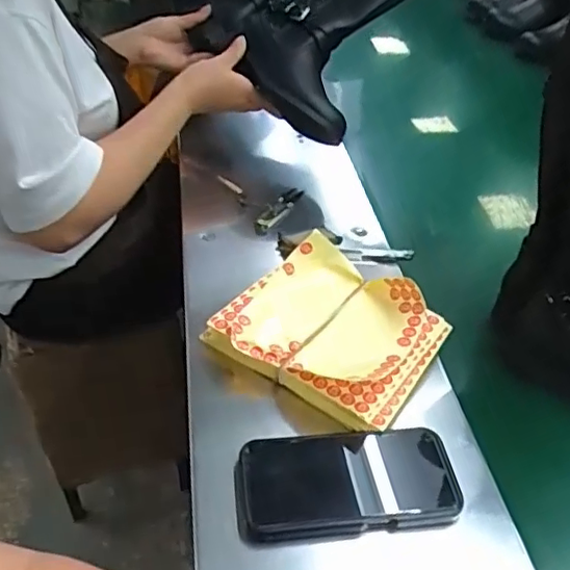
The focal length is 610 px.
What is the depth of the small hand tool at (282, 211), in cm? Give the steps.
Edges: (255, 232), (303, 190)
Actual span across the view ≈ 8.1 cm
Apparent span = √((303 - 255)² + (232 - 190)²) = 64 px
Depth = focal length · actual span / apparent span = 610 · 8.1 / 64 = 77.2 cm
